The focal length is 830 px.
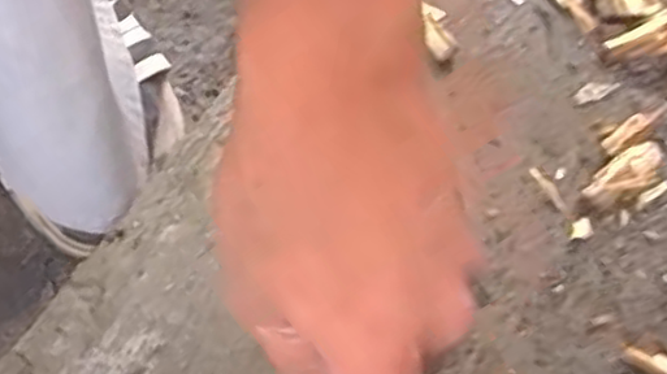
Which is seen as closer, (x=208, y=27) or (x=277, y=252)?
(x=277, y=252)

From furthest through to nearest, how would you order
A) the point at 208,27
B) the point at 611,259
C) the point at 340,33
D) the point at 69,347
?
the point at 208,27 → the point at 611,259 → the point at 69,347 → the point at 340,33

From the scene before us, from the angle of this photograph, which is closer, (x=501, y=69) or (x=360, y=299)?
(x=360, y=299)

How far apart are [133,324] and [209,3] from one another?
23.6cm

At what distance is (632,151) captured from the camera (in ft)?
1.431

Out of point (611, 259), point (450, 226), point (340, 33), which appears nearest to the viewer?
point (340, 33)

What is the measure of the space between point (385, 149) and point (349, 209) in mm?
22

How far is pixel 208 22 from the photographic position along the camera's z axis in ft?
1.709

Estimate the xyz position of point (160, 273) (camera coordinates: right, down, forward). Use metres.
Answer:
(-0.082, 0.041, 0.385)

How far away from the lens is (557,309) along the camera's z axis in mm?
408

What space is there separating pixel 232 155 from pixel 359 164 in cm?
4.1

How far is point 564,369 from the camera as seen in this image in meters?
0.397

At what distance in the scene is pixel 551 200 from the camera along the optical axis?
43.1 centimetres

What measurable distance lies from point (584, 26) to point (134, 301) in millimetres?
280

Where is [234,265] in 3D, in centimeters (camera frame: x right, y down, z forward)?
(-3.3, 2.6, 27.0)

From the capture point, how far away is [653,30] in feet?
1.528

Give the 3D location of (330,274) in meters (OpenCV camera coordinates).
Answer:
(-0.001, 0.027, 0.259)

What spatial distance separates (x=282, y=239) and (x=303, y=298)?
0.065ft

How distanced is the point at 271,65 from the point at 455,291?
0.313 feet

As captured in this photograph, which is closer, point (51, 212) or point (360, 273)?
point (360, 273)

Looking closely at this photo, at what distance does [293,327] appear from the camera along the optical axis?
27.7 cm

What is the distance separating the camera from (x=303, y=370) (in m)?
0.289

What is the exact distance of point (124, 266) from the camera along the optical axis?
0.383m
